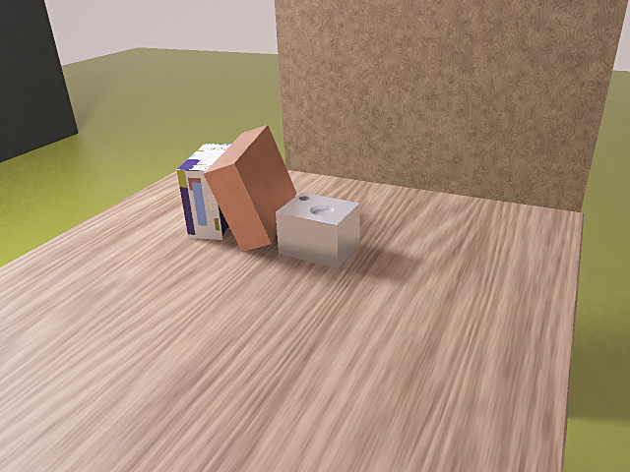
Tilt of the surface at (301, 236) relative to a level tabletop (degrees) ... 90
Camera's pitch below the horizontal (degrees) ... 29
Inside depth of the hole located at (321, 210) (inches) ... 0.2
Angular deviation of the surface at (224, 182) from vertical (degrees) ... 0
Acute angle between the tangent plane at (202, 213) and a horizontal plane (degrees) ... 90
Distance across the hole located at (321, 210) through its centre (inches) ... 1.0
